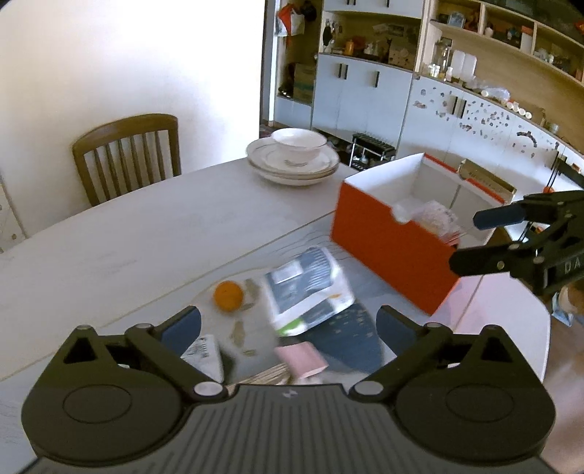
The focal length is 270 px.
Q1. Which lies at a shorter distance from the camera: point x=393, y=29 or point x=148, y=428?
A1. Point x=148, y=428.

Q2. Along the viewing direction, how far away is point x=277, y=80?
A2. 2.734 meters.

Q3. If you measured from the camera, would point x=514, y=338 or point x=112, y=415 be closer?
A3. Point x=112, y=415.

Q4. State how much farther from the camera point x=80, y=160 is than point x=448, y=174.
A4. 0.305 meters.

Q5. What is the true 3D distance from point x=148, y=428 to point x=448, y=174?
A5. 0.599 meters.

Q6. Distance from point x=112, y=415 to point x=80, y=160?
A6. 1.129 meters.

